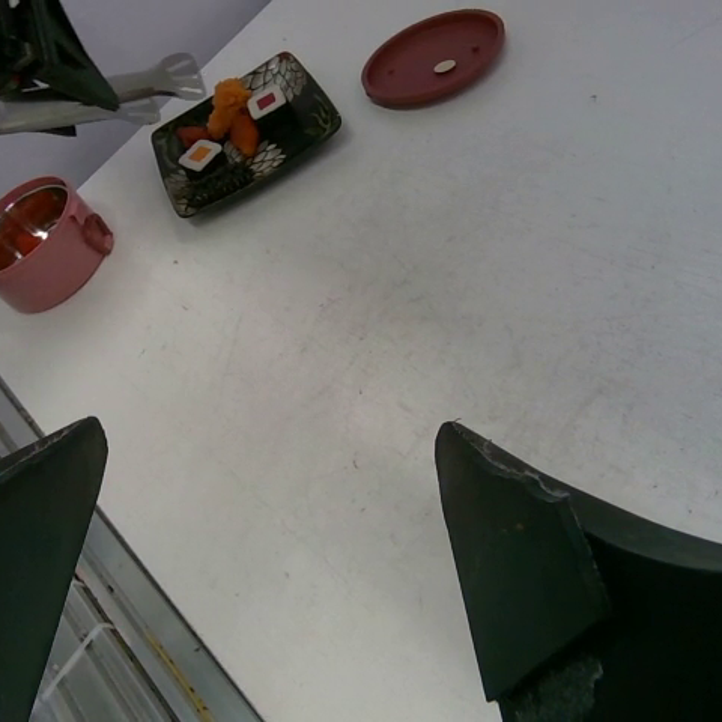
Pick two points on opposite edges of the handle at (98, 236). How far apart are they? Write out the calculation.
Real size ≈ 4.1 cm
Edge pixels: (86, 220), (110, 251)
Size in pixels = √((110 − 86)² + (251 − 220)²) = 39 px
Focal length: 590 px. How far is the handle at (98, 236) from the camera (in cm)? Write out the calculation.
Distance from the camera = focal length × real size ÷ size in pixels = 590 × 4.1 ÷ 39 = 62.0 cm
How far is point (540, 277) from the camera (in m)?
0.431
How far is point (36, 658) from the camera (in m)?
0.112
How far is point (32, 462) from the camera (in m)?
0.111
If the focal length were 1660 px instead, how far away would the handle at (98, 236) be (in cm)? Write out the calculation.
Distance from the camera = focal length × real size ÷ size in pixels = 1660 × 4.1 ÷ 39 = 174.5 cm
